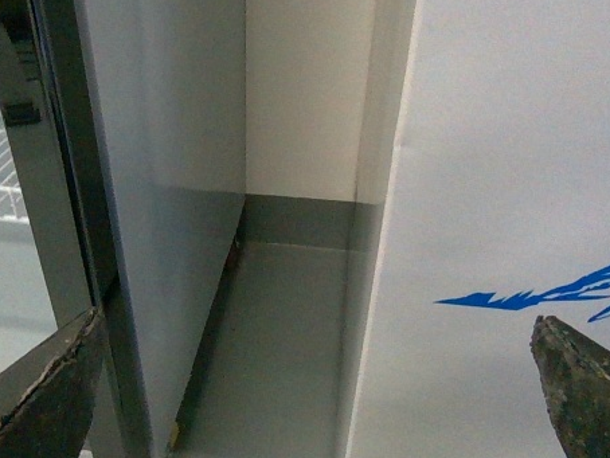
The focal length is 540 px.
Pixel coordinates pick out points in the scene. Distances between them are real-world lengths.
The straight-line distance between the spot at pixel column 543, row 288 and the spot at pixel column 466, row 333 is 5.2 cm.
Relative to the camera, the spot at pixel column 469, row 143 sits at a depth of 26.4 cm.
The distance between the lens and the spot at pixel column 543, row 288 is 30.7 cm.
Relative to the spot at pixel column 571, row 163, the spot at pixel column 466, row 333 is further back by 6.5 cm.
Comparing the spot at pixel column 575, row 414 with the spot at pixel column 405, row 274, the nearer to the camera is the spot at pixel column 575, row 414.
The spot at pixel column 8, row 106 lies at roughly 28.6 cm from the camera.
